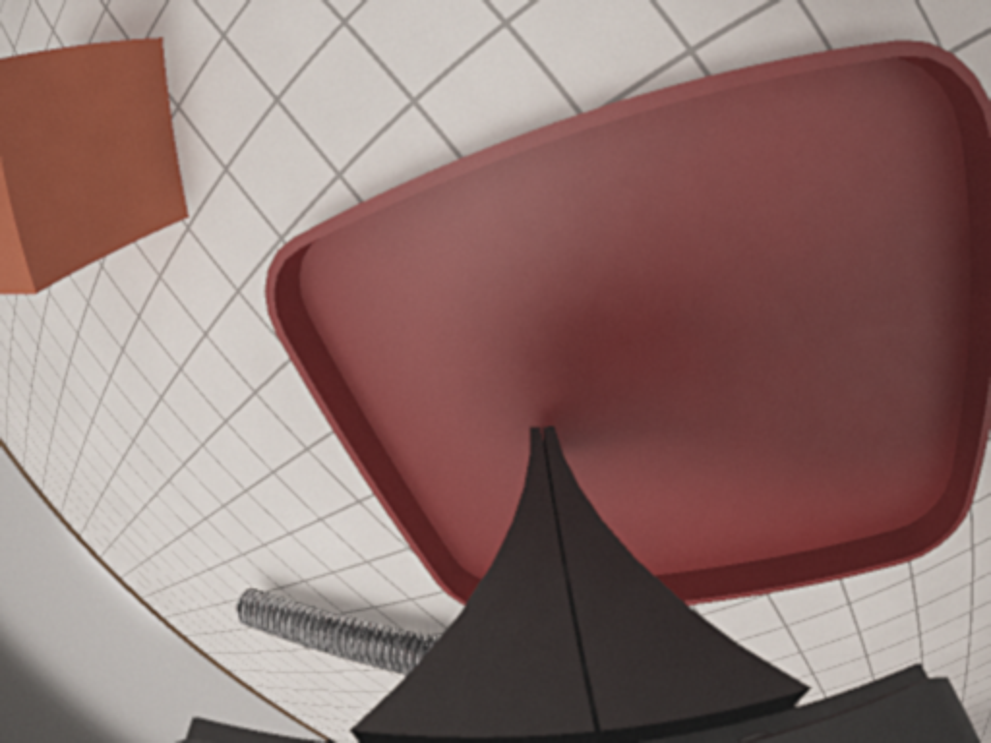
Gripper needs to face the block. What's the shift across and up/down? Report lengths in cm.
left: 10.4 centimetres, then up: 7.6 centimetres
What 3D move, in the hand's own frame, puts the fingertips on the tray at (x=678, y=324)? Report lengths in cm.
right: 2.6 centimetres, then up: 3.4 centimetres, then back: 0.6 centimetres
Vertical offset of pixel (x=186, y=132) w.r.t. gripper axis, gripper frame. Report lengths in cm.
up: 7.7 centimetres
